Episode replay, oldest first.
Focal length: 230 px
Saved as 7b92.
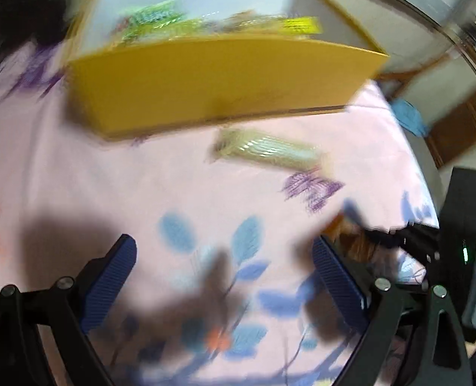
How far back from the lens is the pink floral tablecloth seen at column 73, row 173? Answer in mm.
198 mm
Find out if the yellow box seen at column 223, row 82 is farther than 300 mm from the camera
no
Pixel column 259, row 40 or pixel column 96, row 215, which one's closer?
pixel column 259, row 40
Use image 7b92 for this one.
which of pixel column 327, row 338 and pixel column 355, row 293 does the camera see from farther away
pixel column 327, row 338
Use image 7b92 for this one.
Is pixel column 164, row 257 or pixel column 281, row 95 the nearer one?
pixel column 164, row 257
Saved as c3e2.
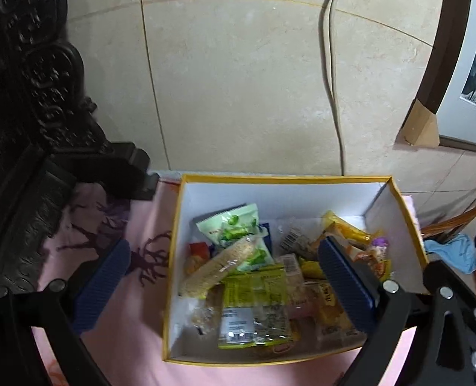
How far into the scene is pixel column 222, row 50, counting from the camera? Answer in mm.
277 mm
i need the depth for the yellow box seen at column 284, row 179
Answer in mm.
305 mm
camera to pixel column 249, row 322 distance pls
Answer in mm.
223 mm
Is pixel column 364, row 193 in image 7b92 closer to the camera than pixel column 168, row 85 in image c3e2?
yes
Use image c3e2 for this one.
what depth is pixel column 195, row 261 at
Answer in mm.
295 mm
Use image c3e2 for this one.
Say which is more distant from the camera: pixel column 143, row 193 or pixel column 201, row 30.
pixel column 143, row 193
